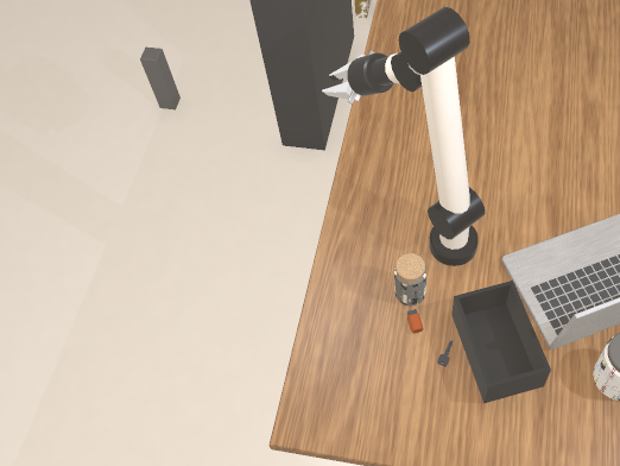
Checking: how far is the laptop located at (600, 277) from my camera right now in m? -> Estimated at 1.46 m.
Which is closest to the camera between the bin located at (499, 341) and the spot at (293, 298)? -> Closer: the bin located at (499, 341)
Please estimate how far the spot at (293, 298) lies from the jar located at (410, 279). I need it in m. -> ~1.16 m
